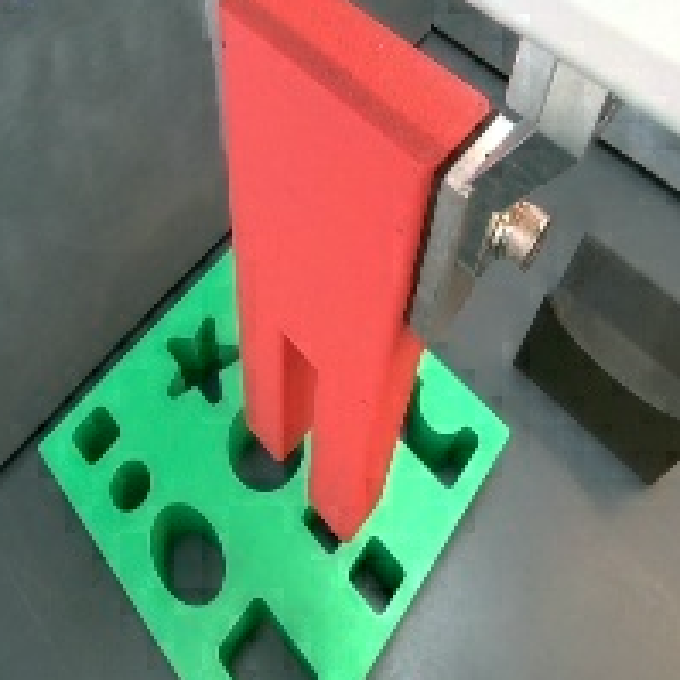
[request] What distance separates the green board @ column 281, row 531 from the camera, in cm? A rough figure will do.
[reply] 33
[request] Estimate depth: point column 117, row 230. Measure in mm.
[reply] 424
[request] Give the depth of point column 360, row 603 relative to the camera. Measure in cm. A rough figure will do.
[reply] 32
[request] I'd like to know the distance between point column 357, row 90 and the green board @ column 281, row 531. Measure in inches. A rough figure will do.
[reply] 10
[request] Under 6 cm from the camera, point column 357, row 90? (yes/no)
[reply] No.
